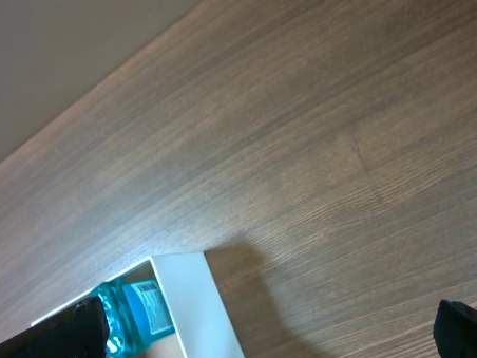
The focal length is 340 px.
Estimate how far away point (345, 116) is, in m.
0.402
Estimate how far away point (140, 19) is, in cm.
47.6
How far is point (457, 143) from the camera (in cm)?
35.9
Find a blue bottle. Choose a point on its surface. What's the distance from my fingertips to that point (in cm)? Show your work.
Where the fingertips would meet: pixel (278, 314), depth ≈ 9.5 cm
Blue bottle: pixel (136, 309), depth ≈ 34.4 cm
Forward = object depth − fingertip depth = 34.4 − 9.5 = 24.9 cm
Right of the fingertips ≈ -14.4 cm
Down from the fingertips ≈ 8.7 cm
Distance = √(forward² + right² + down²) = √(24.9² + (-14.4)² + 8.7²) = 30.1 cm
